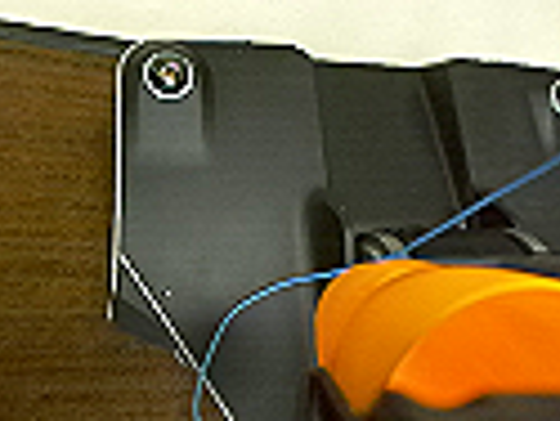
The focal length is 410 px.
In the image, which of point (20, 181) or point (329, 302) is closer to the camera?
point (329, 302)

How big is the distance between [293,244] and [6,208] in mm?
475

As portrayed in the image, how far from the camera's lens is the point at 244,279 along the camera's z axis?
40.5 cm

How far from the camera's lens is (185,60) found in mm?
453

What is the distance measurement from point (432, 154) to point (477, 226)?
0.11 m

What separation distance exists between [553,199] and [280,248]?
0.39 m

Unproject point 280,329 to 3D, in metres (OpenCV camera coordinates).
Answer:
(0.000, 0.116, 0.395)

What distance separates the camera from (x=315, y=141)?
47.2 cm

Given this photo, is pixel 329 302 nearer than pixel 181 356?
Yes

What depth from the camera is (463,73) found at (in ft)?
1.84

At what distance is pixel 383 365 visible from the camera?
0.535 ft

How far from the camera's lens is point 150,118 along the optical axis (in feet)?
1.42

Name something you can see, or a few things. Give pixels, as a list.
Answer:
- orange bowl (472, 338)

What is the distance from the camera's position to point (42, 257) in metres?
0.62

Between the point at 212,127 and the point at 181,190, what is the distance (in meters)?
0.08

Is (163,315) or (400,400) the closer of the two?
(400,400)

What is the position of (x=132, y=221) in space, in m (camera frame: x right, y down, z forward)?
(-0.148, 0.011, 0.400)

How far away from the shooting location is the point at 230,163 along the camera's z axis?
17.37 inches
